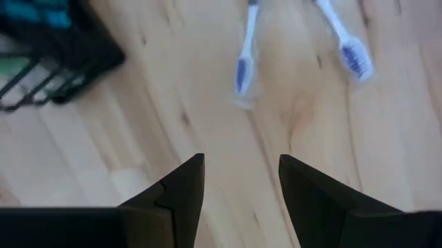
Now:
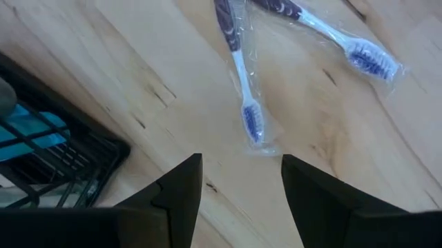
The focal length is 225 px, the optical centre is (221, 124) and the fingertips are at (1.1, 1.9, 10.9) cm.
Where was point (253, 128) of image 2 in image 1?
[240, 79]
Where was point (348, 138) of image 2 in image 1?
[312, 117]
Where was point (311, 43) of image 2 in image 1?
[317, 25]
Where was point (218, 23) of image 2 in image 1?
out of view
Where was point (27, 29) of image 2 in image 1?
out of view
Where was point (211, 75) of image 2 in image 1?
[223, 19]
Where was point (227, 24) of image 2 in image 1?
out of view
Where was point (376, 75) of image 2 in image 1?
[354, 72]
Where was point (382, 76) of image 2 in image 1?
[357, 75]
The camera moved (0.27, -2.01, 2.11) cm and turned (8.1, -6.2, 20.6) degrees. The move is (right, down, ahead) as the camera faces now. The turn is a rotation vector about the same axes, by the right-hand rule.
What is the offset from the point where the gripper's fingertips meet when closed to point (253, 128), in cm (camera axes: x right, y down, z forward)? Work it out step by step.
In image 1: (240, 79)
Lens distortion: small
With the camera's turn undone = (240, 79) rotated by (-8.1, 6.2, -20.6) degrees = (252, 102)
Parallax in y = 102 − 128 = -26 px
Pixels from centre = 102 − 124 = -22 px
Depth = (focal length × move down − pixels from centre × move ahead) ÷ parallax = (225 × (-2.01) − (-22) × 2.11) ÷ (-26) = (-452.25 − (-46.42)) ÷ (-26) = -405.83 ÷ (-26) = 15.6 cm
Right of the camera = (x − centre x) × depth ÷ focal length = (253 − 221) × 15.6 ÷ 225 = 2.2 cm
Down from the camera = (y − centre y) × depth ÷ focal length = (128 − 124) × 15.6 ÷ 225 = 0.3 cm
Offset = (right, down, depth) − fingertips = (2.2, 0.3, 15.6) − (1.1, 1.9, 10.9) = (1.1, -1.6, 4.7) cm
Is that point where the fingertips would close? no
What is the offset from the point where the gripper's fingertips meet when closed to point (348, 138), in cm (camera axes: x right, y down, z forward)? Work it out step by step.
In image 1: (312, 117)
Lens distortion: small
With the camera's turn undone = (312, 117) rotated by (-8.1, 6.2, -20.6) degrees = (338, 111)
Parallax in y = 111 − 138 = -27 px
Pixels from centre = 111 − 124 = -13 px
Depth = (focal length × move down − pixels from centre × move ahead) ÷ parallax = (225 × (-2.01) − (-13) × 2.11) ÷ (-27) = (-452.25 − (-27.43)) ÷ (-27) = -424.82 ÷ (-27) = 15.7 cm
Right of the camera = (x − centre x) × depth ÷ focal length = (348 − 221) × 15.7 ÷ 225 = 8.9 cm
Down from the camera = (y − centre y) × depth ÷ focal length = (138 − 124) × 15.7 ÷ 225 = 1.0 cm
Offset = (right, down, depth) − fingertips = (8.9, 1.0, 15.7) − (1.1, 1.9, 10.9) = (7.8, -0.9, 4.8) cm
Is that point where the fingertips would close? no
